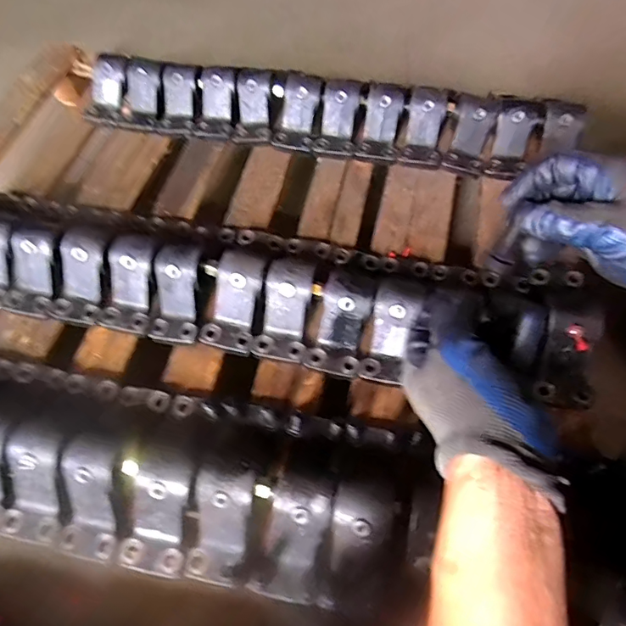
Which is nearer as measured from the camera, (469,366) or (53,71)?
(469,366)

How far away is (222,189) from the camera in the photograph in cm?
95.8

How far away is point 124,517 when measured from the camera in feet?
2.044

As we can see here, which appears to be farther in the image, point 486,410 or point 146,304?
point 146,304

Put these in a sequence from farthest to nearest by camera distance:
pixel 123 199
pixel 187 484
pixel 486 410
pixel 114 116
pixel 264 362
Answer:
pixel 114 116
pixel 123 199
pixel 264 362
pixel 187 484
pixel 486 410

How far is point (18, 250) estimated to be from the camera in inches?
30.33

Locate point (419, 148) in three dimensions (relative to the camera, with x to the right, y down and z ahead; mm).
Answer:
(208, -321, 935)

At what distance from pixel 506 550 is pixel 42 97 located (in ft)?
4.021

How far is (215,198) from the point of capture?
0.955 meters

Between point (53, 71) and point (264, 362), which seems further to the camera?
point (53, 71)

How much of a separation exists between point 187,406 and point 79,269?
0.289 m

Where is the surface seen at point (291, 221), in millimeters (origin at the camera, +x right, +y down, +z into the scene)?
(-48, -200, 1050)

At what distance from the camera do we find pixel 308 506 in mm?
560

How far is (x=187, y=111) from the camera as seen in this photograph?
98.6 cm

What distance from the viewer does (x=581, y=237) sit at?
0.340 m

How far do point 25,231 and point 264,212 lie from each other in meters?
0.394

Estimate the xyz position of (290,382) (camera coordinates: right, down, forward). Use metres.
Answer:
(-0.034, 0.105, 0.723)

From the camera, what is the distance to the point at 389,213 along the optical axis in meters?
0.894

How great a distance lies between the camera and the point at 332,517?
55.6 cm

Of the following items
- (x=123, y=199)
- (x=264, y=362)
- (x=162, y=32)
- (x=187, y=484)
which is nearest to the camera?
(x=187, y=484)

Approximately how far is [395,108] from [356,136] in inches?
3.52

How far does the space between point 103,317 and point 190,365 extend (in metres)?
0.168

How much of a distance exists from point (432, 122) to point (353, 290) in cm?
42.5
